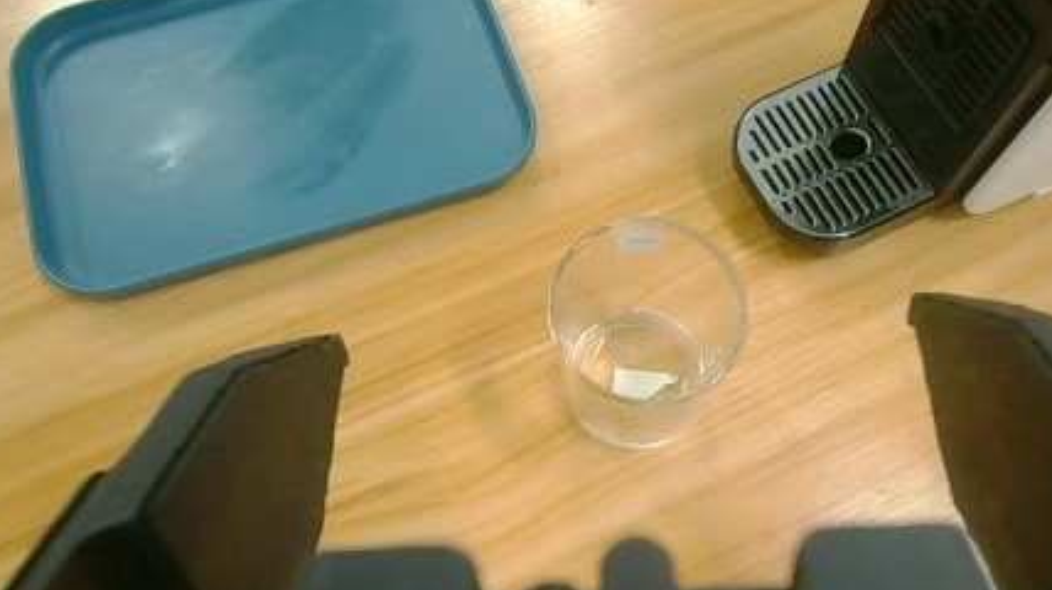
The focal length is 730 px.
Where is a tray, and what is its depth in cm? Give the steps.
Position in the image: (219, 116)
Edge pixels: (23, 171), (503, 34)
Span in pixels = √((503 - 23)² + (171 - 34)²) = 499 px
Actual span ≈ 24.1 cm
Distance = focal length × actual span / span in pixels = 730 × 24.1 / 499 = 35.3 cm
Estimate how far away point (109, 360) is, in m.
0.326
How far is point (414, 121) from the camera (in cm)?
36.8
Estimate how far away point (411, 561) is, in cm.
5.8
